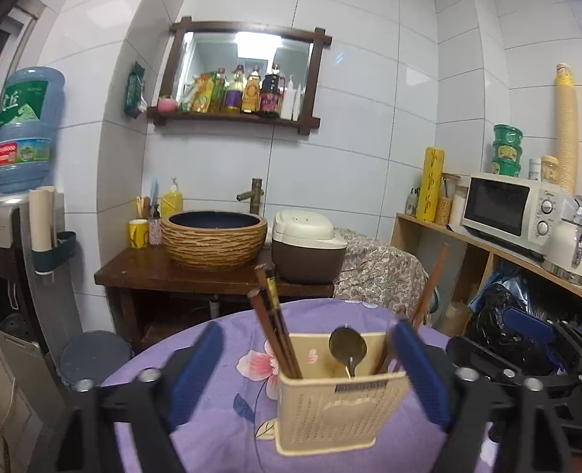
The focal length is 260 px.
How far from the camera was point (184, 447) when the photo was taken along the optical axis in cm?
21.6

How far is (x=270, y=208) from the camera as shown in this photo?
1177 millimetres

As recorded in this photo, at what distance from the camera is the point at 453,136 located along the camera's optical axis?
42.63 inches

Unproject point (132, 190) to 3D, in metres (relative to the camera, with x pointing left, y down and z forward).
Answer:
(0.675, -0.205, 0.928)

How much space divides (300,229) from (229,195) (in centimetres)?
53.8

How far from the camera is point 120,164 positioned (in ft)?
2.567

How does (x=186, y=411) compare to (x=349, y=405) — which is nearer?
(x=186, y=411)

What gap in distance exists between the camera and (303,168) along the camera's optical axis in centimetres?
115.9

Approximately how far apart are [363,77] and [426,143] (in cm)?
50.4

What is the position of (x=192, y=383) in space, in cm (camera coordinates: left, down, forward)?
(3.8, 5.3, 7.9)

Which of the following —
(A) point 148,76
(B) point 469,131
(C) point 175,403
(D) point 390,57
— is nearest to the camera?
(C) point 175,403

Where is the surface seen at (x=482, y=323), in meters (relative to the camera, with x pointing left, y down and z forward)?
(-0.612, 0.270, 0.620)

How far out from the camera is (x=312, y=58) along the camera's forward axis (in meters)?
0.996

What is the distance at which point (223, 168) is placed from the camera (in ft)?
3.587

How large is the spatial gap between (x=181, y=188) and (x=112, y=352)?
0.744 m

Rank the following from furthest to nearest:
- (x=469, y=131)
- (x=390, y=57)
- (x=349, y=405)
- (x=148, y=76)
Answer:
(x=390, y=57), (x=469, y=131), (x=148, y=76), (x=349, y=405)

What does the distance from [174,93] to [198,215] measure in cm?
60.0

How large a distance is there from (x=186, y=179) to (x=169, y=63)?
584 millimetres

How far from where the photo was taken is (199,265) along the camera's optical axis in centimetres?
75.8

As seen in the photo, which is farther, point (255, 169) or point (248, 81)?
point (255, 169)

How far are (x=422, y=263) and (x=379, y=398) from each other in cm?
127.3

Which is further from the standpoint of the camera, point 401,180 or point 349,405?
point 401,180

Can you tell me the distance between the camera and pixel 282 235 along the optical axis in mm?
738
